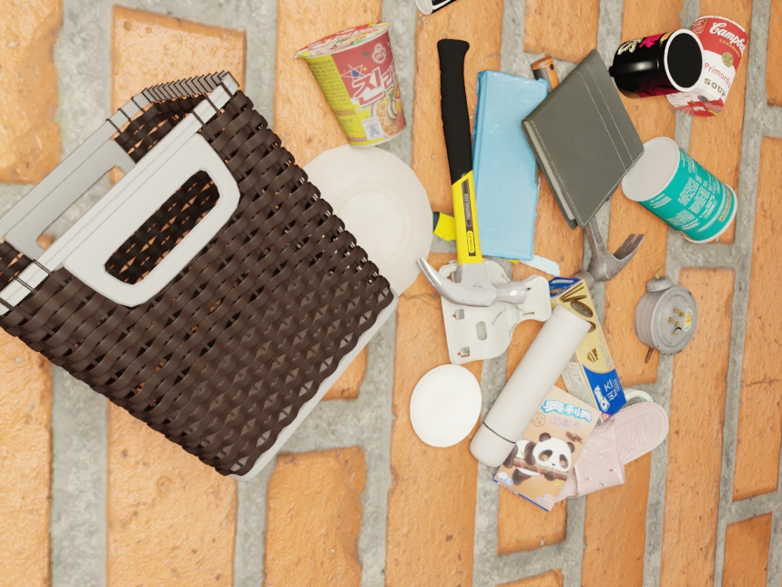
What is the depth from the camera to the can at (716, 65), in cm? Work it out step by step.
Edges: (725, 17), (692, 115)
Actual span across the line of sight ≈ 15.2 cm
Apparent span = √((725 − 692)² + (115 − 17)²) = 103 px
Focal length ≈ 840 px
Depth = focal length × actual span ÷ apparent span = 840 × 15.2 ÷ 103 = 124.0 cm
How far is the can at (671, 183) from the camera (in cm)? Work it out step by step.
Edges: (638, 159), (730, 224)
Actual span across the line of sight ≈ 16.4 cm
Apparent span = √((730 − 638)² + (224 − 159)²) = 113 px
Depth = focal length × actual span ÷ apparent span = 840 × 16.4 ÷ 113 = 121.9 cm
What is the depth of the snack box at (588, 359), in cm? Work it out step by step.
Edges: (557, 276), (605, 420)
Actual span across the line of sight ≈ 20.9 cm
Apparent span = √((605 − 557)² + (420 − 276)²) = 152 px
Depth = focal length × actual span ÷ apparent span = 840 × 20.9 ÷ 152 = 115.5 cm
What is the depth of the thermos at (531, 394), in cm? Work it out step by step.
Edges: (581, 304), (479, 462)
Actual span across the line of sight ≈ 24.1 cm
Apparent span = √((581 − 479)² + (462 − 304)²) = 188 px
Depth = focal length × actual span ÷ apparent span = 840 × 24.1 ÷ 188 = 107.7 cm
